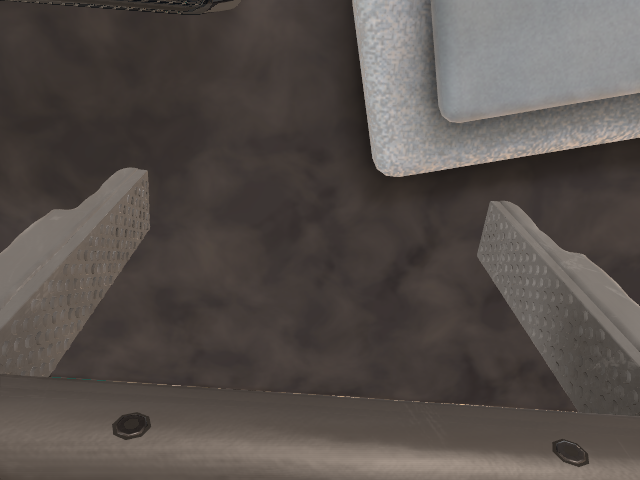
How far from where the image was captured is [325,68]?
343 mm

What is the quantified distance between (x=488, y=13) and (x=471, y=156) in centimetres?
8.7

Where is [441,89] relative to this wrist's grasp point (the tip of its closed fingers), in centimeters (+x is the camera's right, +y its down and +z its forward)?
(6.9, -7.5, 9.7)

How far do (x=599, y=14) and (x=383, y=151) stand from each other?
136 mm

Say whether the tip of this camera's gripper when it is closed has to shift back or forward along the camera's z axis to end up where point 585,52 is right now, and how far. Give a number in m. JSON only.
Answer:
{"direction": "forward", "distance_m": 0.084}

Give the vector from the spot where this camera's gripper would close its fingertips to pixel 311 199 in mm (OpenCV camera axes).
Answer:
(-6, -19, 170)

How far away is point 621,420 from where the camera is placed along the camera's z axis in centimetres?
8.0

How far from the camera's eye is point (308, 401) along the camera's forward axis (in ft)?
0.254

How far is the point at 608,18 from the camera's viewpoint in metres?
0.285

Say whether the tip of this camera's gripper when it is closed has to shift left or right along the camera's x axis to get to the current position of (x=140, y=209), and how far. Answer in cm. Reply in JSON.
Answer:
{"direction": "left", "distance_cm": 6.4}

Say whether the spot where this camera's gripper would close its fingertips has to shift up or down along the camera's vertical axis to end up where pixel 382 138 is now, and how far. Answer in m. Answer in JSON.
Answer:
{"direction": "up", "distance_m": 0.053}

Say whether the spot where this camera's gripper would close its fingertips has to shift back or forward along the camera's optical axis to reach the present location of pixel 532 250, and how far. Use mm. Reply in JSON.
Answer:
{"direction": "back", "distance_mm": 41}

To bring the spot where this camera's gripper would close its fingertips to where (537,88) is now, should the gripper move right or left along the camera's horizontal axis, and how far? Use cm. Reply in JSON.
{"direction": "right", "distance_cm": 12.1}

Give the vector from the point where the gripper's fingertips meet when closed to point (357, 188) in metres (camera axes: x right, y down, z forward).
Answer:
(0.026, -0.026, 0.168)

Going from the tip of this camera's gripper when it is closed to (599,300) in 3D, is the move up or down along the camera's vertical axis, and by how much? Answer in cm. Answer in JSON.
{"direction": "down", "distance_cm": 2.5}

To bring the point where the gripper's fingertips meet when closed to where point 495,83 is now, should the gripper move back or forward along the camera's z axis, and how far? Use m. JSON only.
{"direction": "forward", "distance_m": 0.090}

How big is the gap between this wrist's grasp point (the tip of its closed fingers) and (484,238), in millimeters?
64

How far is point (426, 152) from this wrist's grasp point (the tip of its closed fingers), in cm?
15.0

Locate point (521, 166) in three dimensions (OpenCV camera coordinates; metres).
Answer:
(0.139, -0.051, 0.372)

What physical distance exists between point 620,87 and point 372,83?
0.138m
